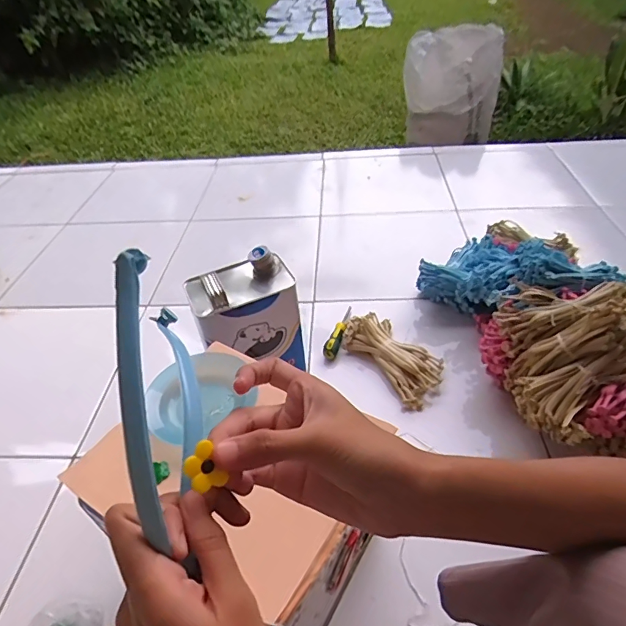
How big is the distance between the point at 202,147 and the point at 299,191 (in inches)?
34.60

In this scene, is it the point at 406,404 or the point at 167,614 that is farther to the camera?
the point at 406,404

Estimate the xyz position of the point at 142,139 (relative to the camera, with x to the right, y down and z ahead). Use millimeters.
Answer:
(-861, -879, 2285)

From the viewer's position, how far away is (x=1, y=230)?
1.312 meters

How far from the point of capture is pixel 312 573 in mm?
391

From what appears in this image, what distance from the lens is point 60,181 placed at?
149.6cm

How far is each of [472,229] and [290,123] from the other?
1.519 metres

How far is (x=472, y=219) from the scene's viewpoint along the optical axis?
116.2 centimetres

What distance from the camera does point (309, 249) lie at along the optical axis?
1.375 metres

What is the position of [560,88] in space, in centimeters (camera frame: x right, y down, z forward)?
(118.2, -107.4, 216.0)

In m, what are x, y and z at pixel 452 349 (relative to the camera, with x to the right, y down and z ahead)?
(0.305, 0.081, 0.986)

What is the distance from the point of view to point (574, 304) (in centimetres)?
70.9

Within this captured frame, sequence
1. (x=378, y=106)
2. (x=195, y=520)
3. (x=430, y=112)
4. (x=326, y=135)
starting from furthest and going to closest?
(x=378, y=106)
(x=326, y=135)
(x=430, y=112)
(x=195, y=520)

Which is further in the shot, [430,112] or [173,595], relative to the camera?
[430,112]

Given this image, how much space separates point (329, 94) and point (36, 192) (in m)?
1.779

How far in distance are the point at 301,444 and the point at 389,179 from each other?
146.2cm

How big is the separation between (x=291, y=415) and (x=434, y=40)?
6.164 feet

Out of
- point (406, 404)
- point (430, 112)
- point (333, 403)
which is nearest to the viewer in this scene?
point (333, 403)

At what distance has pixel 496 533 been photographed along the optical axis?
0.256m

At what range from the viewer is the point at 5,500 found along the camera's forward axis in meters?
0.721

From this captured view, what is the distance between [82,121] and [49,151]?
324 mm

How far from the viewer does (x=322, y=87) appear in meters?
2.671

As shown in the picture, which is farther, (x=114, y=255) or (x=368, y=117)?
(x=368, y=117)
